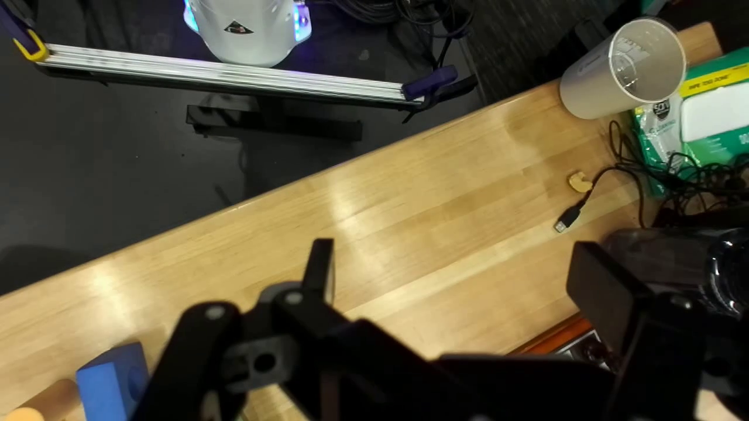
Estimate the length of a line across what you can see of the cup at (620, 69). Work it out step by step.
Real span ≈ 9.3 cm
Endpoints: (600, 43), (646, 103)
Span in pixels = √((646 - 600)² + (103 - 43)²) = 76 px
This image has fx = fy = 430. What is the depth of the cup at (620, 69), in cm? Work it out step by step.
Distance = focal length · real span / span in pixels = 430 · 9.3 / 76 = 52.6 cm
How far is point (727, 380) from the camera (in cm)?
11.1
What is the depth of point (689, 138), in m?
0.618
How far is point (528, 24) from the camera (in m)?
1.765
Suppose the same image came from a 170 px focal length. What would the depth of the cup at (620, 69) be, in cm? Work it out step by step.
Distance = focal length · real span / span in pixels = 170 · 9.3 / 76 = 20.8 cm
